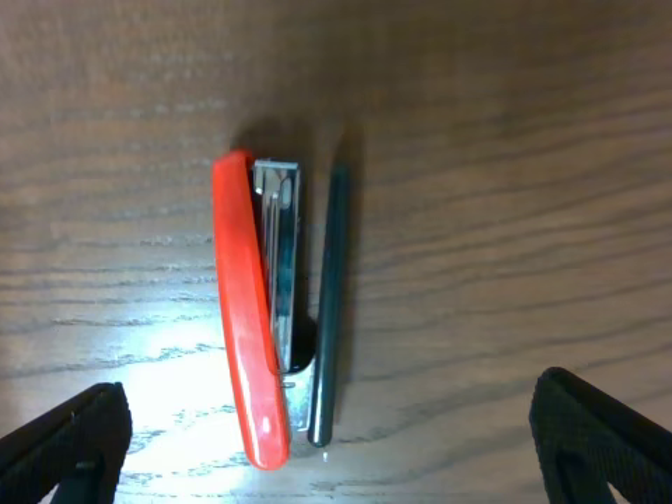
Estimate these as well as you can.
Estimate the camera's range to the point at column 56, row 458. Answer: 6.9 centimeters
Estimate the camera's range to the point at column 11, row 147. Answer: 14.5 centimeters
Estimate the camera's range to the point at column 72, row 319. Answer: 16.0 centimeters
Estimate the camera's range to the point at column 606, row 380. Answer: 16.5 centimeters
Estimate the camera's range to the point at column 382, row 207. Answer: 15.0 centimeters
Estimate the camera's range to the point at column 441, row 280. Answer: 15.6 centimeters
